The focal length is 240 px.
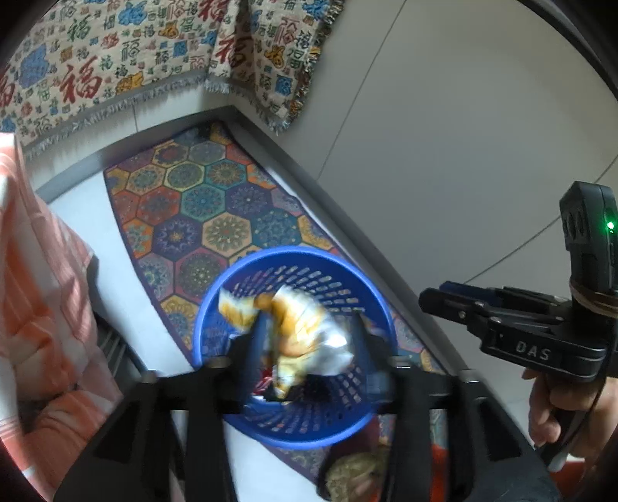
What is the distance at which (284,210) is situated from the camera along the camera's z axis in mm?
672

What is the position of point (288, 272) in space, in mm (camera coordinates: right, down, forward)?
(-28, 26, 356)

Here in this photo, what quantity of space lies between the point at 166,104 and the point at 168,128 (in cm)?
11.4

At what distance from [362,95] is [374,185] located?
0.195 meters

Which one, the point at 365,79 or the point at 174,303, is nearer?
the point at 365,79

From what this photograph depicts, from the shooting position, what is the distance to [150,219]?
0.531 m

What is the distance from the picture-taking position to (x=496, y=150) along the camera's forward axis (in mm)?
257

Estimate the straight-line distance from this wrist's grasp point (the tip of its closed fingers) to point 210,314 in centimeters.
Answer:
17.3

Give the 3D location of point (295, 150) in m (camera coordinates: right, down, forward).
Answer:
(-0.032, -0.287, 0.606)

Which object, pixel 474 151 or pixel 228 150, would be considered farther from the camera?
pixel 228 150

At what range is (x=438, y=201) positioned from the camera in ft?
1.270

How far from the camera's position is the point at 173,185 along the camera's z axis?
0.602 meters

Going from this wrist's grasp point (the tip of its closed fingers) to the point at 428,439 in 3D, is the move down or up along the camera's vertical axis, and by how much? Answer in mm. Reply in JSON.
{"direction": "down", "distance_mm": 17}

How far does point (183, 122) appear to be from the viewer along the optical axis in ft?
2.144

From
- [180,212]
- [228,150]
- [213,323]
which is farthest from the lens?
[228,150]

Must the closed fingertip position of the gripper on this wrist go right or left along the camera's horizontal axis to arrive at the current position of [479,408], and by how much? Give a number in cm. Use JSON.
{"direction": "right", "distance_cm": 6.0}

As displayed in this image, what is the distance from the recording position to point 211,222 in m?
0.583

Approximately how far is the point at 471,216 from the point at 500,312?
1.045 ft

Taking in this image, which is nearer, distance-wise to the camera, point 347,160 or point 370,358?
point 370,358

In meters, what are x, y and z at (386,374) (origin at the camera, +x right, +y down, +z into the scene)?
(0.031, 0.046, 0.080)

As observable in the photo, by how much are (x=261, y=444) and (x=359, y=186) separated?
0.598 m

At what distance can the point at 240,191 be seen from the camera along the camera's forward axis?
65.9cm

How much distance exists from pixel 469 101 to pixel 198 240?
635 mm

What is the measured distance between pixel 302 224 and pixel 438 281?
0.389 meters

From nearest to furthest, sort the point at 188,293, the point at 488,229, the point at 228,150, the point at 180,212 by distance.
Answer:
the point at 488,229
the point at 188,293
the point at 180,212
the point at 228,150

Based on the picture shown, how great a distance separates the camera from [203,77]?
0.525m

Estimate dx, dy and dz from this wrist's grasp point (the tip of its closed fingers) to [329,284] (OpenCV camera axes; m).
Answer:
(0.035, 0.009, 0.235)
